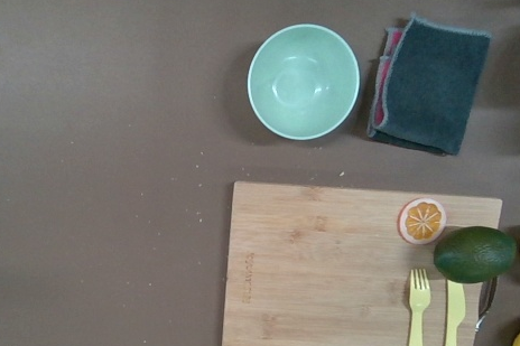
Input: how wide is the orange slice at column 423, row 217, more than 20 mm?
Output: Yes.
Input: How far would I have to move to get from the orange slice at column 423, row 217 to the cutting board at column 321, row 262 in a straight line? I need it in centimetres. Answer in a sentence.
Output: The vector from the orange slice at column 423, row 217 to the cutting board at column 321, row 262 has a length of 13.3 cm.
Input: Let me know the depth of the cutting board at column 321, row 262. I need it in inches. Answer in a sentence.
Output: The cutting board at column 321, row 262 appears at a camera distance of 21.3 in.
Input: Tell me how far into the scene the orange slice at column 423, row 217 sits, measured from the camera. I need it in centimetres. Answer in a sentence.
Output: The depth of the orange slice at column 423, row 217 is 52.2 cm.
